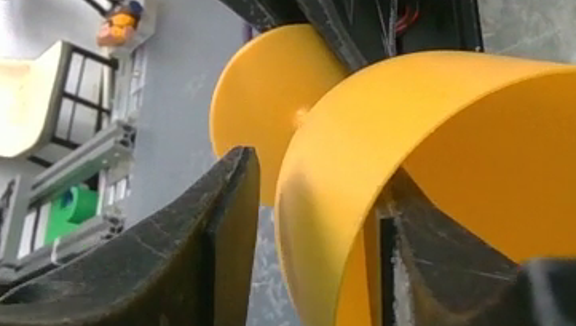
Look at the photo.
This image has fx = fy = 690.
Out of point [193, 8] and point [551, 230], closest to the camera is point [551, 230].
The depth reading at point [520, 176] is 0.170 m.
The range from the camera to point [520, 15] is 0.450 m.
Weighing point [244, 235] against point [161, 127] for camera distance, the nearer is point [244, 235].
